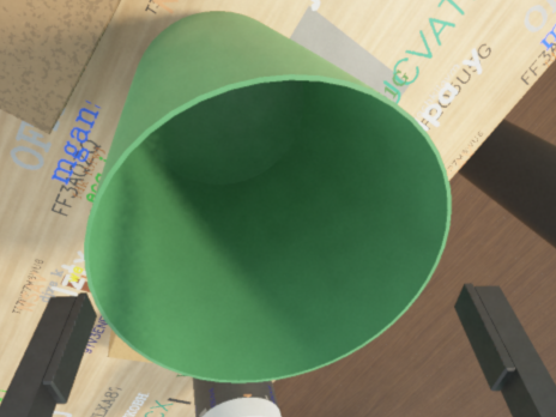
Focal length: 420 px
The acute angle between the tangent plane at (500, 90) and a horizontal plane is 0°.
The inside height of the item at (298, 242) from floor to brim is 17 cm.
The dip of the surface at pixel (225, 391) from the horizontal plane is 90°.
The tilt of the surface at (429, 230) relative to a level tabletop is 89°.
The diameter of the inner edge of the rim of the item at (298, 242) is 12 cm.
